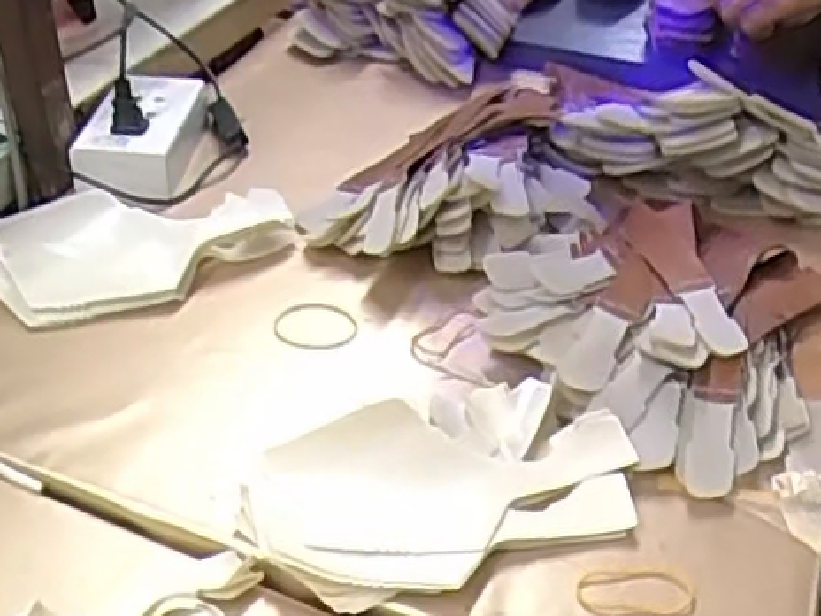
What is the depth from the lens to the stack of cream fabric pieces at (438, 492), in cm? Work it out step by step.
Edge pixels: (260, 549), (620, 423)
Physical span across the line of sight ≈ 19.1 cm
Span in the image = √((620 − 260)² + (549 − 423)²) = 381 px
Focal length ≈ 1040 px
Depth = focal length × physical span / span in the image = 1040 × 19.1 / 381 = 52.1 cm
